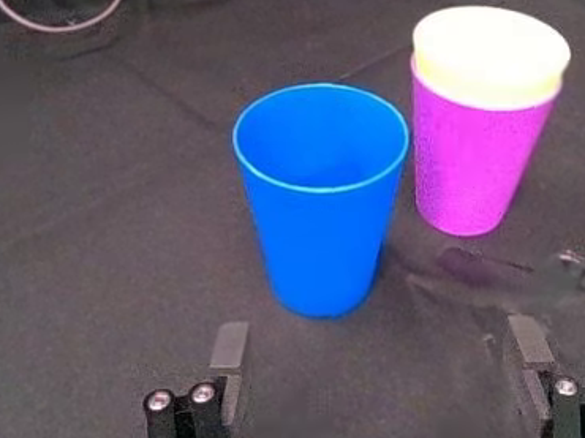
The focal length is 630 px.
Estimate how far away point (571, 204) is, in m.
0.318
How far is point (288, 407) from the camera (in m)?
0.229
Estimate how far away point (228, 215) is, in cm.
30.5
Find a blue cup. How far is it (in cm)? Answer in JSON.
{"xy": [320, 195], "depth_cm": 20.2}
